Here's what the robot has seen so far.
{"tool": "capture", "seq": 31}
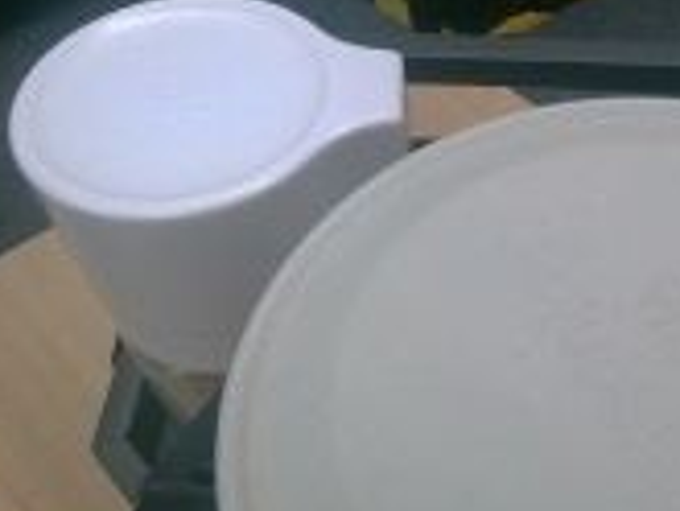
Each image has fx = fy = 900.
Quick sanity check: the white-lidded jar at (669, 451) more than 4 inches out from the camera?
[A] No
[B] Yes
A
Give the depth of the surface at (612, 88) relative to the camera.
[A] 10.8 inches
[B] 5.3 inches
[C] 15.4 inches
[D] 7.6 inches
A
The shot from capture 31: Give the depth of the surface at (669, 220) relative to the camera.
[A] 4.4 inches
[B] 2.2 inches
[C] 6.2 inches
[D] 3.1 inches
D
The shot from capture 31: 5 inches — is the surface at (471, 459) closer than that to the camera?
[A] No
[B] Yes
B
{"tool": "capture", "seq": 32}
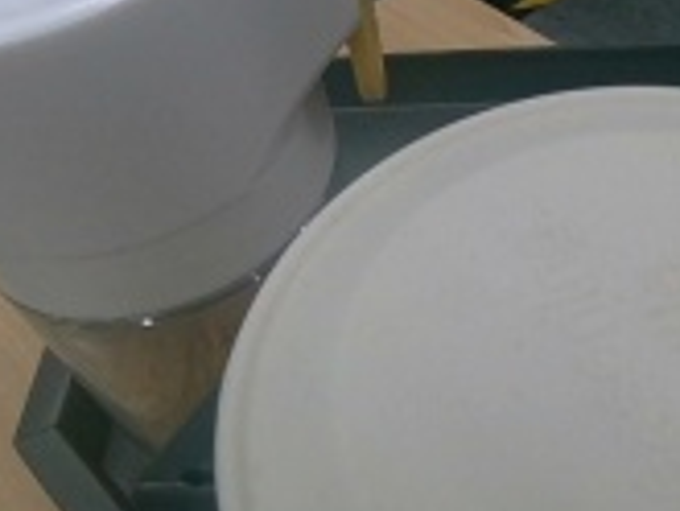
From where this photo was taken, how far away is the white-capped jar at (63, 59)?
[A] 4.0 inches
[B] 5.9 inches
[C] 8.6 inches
A
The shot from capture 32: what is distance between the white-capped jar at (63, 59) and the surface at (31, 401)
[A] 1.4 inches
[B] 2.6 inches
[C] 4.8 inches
C
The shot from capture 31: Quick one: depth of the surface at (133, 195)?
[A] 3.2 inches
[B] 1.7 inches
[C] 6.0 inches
C
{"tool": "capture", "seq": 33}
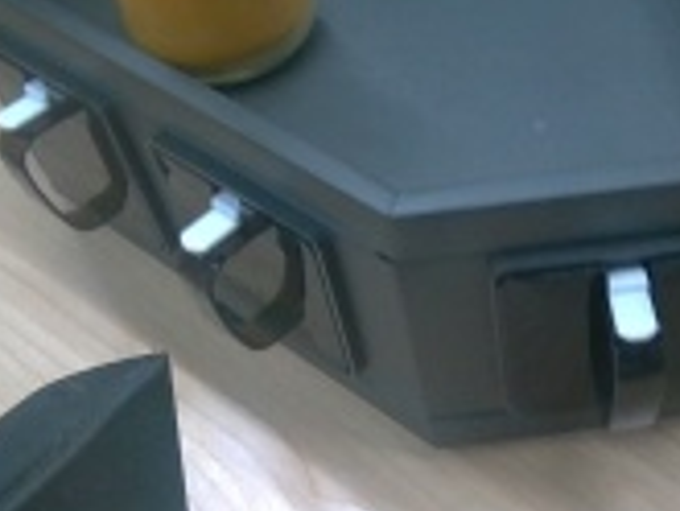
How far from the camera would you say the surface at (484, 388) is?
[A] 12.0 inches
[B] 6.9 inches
A
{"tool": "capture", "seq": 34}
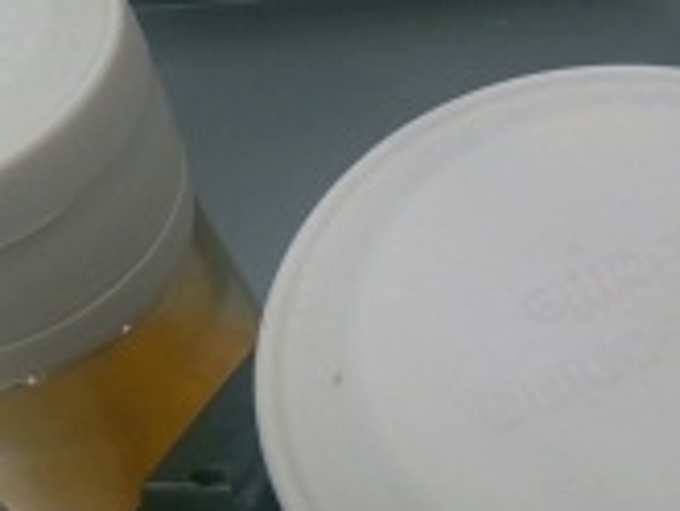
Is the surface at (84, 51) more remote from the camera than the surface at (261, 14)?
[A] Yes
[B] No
B
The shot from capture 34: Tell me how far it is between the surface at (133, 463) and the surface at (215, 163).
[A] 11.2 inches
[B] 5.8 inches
B
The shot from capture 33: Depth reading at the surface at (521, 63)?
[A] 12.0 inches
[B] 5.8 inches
A
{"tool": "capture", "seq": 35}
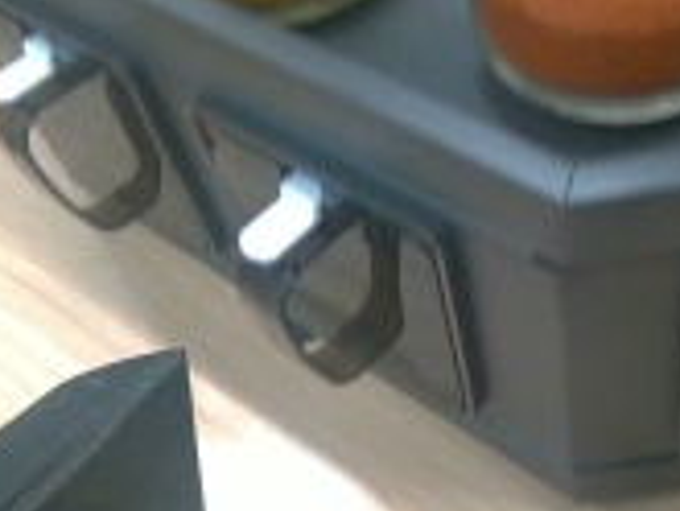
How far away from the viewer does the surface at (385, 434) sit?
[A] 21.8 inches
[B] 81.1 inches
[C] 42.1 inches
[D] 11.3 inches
D
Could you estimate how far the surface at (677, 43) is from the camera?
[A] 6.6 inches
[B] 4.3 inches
A
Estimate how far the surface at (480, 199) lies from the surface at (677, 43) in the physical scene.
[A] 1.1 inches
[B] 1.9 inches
B
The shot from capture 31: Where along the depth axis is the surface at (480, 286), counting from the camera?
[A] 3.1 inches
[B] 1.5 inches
A
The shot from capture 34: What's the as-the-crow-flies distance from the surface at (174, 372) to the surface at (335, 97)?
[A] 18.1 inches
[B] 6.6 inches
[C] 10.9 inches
B
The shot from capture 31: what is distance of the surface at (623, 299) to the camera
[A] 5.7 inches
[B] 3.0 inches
B
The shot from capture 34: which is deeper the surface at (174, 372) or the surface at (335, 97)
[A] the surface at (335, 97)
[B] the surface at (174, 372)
A
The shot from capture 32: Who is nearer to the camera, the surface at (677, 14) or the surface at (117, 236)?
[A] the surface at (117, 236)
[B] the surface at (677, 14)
A
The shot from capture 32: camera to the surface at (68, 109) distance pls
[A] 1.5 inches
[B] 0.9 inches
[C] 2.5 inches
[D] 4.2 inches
D
